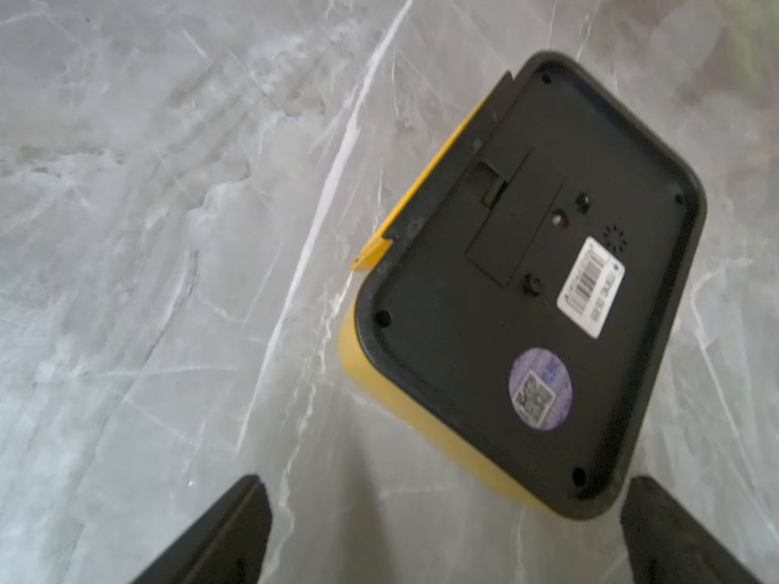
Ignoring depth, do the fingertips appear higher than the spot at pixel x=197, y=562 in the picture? Yes.
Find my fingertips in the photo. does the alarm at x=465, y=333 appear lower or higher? Higher.
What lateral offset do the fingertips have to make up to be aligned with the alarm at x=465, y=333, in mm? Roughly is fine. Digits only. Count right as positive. 6
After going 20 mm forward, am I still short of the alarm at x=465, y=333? Yes.
